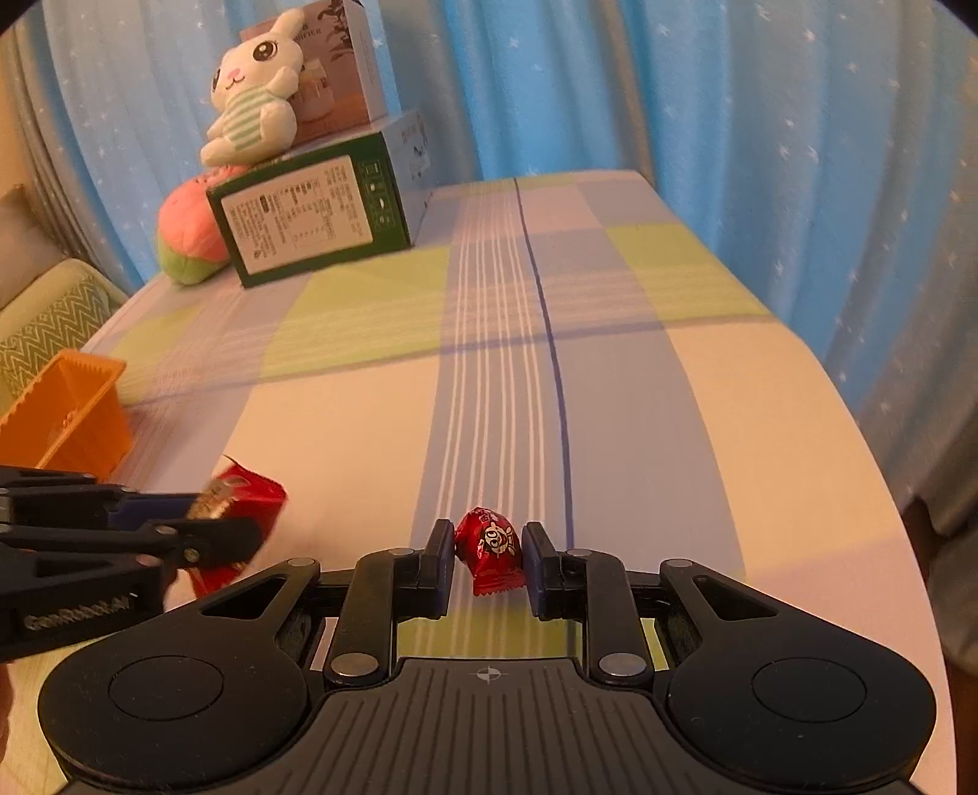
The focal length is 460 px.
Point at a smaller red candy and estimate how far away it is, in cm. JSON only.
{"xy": [492, 548], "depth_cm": 12.5}
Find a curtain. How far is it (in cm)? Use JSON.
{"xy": [764, 123], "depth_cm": 45.6}
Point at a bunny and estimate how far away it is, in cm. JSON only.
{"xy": [254, 92], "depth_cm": 33.2}
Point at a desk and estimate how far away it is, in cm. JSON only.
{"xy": [703, 398], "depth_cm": 23.4}
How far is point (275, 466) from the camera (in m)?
0.25
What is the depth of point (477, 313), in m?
0.33
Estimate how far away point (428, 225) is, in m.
0.47
